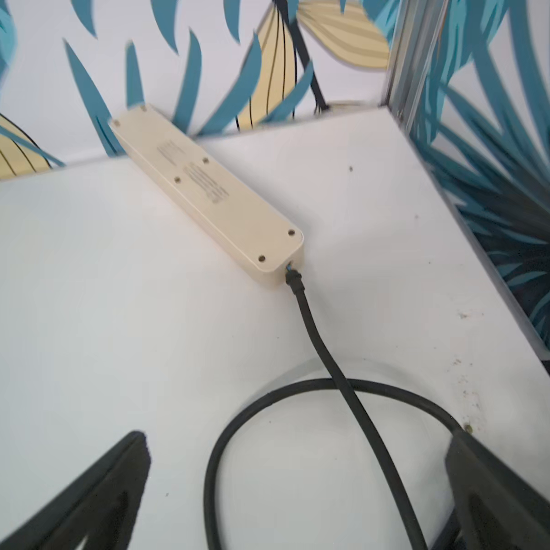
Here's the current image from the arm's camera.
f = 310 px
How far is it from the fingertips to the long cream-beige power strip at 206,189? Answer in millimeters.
231 mm
